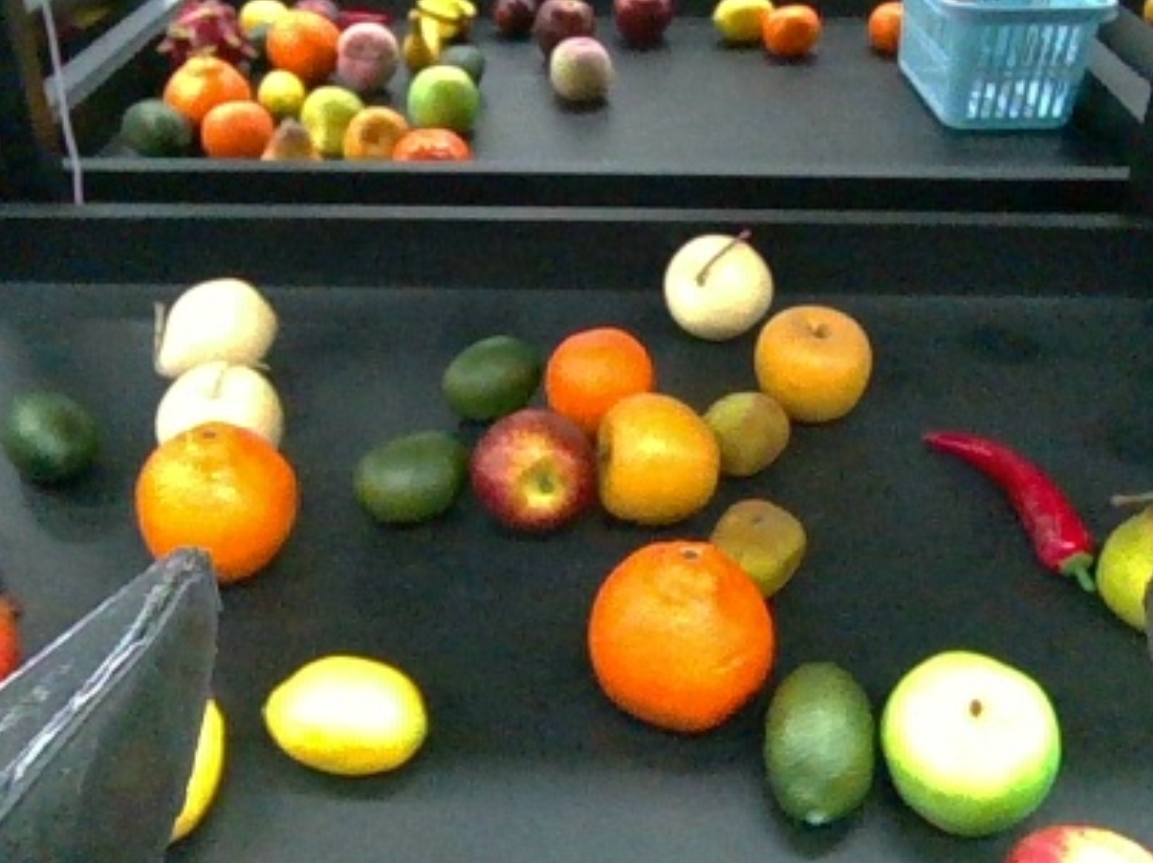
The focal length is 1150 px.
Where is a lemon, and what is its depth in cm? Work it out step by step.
Location: (345, 712)
Endpoints: (265, 715), (425, 715)
Apparent size = 425 − 265 = 160 px
Physical size ≈ 8.3 cm
Depth = focal length × physical size ÷ apparent size = 1150 × 8.3 ÷ 160 = 59.7 cm
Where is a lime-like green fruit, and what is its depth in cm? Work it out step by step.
Location: (818, 718)
Endpoints: (820, 663), (820, 824)
Apparent size = 824 − 663 = 161 px
Physical size ≈ 7.7 cm
Depth = focal length × physical size ÷ apparent size = 1150 × 7.7 ÷ 161 = 55.0 cm
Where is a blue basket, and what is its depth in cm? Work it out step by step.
Location: (996, 58)
Endpoints: (904, 10), (1114, 10)
Apparent size = 1114 − 904 = 210 px
Physical size ≈ 26.1 cm
Depth = focal length × physical size ÷ apparent size = 1150 × 26.1 ÷ 210 = 142.9 cm
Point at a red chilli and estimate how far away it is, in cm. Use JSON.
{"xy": [1054, 526], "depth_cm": 71.7}
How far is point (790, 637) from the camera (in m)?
0.671
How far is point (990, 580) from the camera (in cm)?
70.6
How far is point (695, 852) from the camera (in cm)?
54.8
